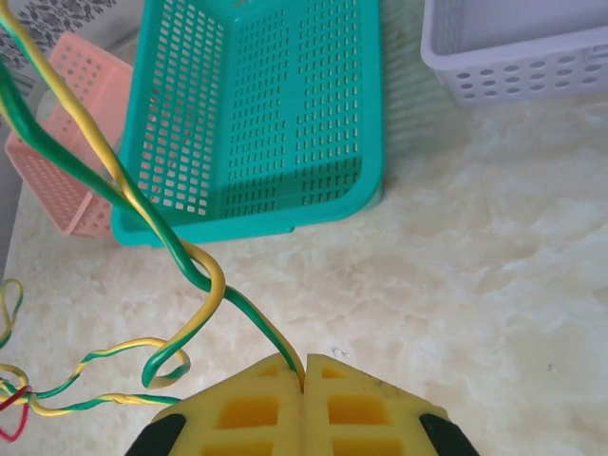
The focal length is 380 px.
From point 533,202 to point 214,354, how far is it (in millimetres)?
319

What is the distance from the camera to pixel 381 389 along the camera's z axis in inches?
2.82

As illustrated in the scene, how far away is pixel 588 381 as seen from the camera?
0.230m

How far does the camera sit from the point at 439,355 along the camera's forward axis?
276 mm

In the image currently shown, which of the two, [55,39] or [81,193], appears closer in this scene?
[81,193]

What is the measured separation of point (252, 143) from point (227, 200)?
0.227ft

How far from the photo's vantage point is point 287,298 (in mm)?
354

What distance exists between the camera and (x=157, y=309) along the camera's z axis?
1.449 ft

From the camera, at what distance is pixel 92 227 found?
1.460ft

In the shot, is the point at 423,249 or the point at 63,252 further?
the point at 63,252

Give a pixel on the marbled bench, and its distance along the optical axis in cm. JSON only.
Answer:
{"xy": [475, 285], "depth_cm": 27.5}

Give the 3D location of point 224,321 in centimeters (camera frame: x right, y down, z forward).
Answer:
(-8.2, 9.2, 38.6)

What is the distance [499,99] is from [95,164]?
0.556m

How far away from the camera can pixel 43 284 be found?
589 millimetres

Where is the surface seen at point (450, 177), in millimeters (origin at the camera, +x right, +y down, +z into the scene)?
(118, -44, 301)

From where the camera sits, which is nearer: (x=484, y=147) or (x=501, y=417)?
(x=501, y=417)

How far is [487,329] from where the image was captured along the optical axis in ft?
0.866

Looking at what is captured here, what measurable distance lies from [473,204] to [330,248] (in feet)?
0.413
